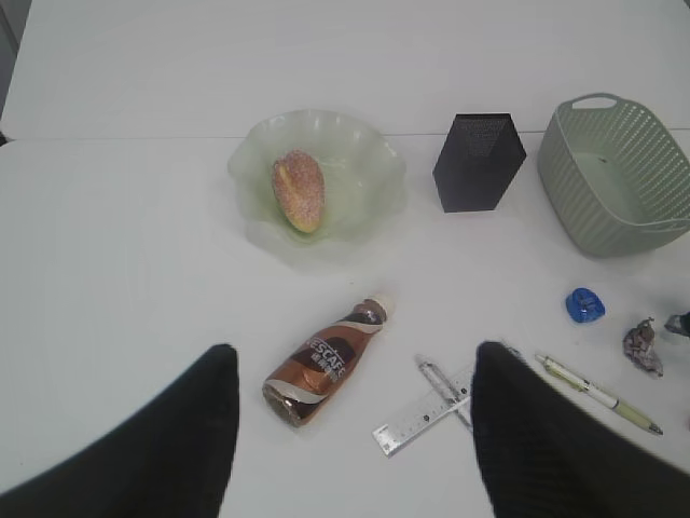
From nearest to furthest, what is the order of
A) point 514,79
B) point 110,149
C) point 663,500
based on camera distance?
point 663,500 < point 110,149 < point 514,79

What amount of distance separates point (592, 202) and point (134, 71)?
647mm

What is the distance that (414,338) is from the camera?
599 millimetres

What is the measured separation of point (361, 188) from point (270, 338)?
0.782ft

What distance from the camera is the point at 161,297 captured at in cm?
59.0

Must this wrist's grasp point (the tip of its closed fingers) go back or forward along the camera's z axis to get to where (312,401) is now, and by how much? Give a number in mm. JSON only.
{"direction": "forward", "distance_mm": 376}

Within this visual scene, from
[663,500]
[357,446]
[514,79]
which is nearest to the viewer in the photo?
[663,500]

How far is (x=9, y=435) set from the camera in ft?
1.64

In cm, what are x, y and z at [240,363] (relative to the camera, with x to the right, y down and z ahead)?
(-11.1, 12.8, 56.0)

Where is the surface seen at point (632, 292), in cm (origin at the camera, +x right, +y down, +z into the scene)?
(35.8, 6.4, 66.9)

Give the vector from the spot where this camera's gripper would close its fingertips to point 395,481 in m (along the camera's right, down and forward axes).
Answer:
(0.045, 0.201, 0.396)

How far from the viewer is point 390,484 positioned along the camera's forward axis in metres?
0.52

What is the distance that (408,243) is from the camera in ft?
2.19

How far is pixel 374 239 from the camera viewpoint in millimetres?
667

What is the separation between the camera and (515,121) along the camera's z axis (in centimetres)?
81.3

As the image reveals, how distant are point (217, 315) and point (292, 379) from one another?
5.32 inches

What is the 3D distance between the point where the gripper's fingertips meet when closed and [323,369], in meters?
0.40

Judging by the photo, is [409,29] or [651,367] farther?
[409,29]

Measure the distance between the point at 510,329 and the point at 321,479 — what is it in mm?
272

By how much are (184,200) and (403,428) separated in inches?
14.76

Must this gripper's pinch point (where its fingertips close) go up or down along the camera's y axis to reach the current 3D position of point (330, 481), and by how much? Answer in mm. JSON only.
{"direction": "down", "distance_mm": 198}

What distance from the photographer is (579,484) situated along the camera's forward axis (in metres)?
0.07

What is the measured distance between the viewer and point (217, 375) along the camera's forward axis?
0.10 m

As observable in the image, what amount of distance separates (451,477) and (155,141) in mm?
541

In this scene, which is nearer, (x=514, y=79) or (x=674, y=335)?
(x=674, y=335)

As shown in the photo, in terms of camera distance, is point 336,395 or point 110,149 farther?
point 110,149

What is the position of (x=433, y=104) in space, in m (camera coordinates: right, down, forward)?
(0.134, -0.210, 0.812)
